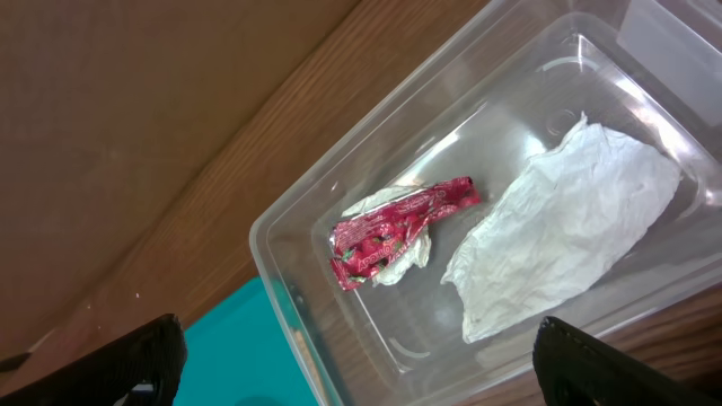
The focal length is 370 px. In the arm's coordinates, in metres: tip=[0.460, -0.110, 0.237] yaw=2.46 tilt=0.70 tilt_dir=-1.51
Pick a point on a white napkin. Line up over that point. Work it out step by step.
White napkin: at (590, 193)
Spot straight below the gripper: (499, 263)
Offset right in the image ~ 0.063 m
Offset up in the image ~ 0.054 m
Image right, in the arm's axes = (cos(yaw), sin(yaw)) = (cos(2.46), sin(2.46)) = (-0.777, 0.630)
Image up, in the arm's axes = (-sin(yaw), cos(yaw)) = (-0.630, -0.777)
Move = offset right * image right + offset up * image up = 0.063 * (-0.777, 0.630) + 0.054 * (-0.630, -0.777) = (-0.083, -0.002) m
Target = tip + move = (0.460, -0.110) + (-0.083, -0.002) = (0.377, -0.112) m
Length of the move = sqrt((-0.083)**2 + (-0.002)**2) = 0.083 m
Lined up already (within 0.02 m)? 0.083 >= 0.02, so no
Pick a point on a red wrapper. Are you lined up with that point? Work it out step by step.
Red wrapper: at (375, 237)
Spot straight below the gripper: (499, 263)
Offset right in the image ~ -0.097 m
Offset up in the image ~ 0.019 m
Image right, in the arm's axes = (cos(yaw), sin(yaw)) = (cos(2.46), sin(2.46)) = (-0.777, 0.630)
Image up, in the arm's axes = (-sin(yaw), cos(yaw)) = (-0.630, -0.777)
Move = offset right * image right + offset up * image up = -0.097 * (-0.777, 0.630) + 0.019 * (-0.630, -0.777) = (0.063, -0.076) m
Target = tip + move = (0.460, -0.110) + (0.063, -0.076) = (0.523, -0.186) m
Length of the move = sqrt(0.063**2 + (-0.076)**2) = 0.099 m
Lined up (within 0.02 m)? 0.099 >= 0.02, so no
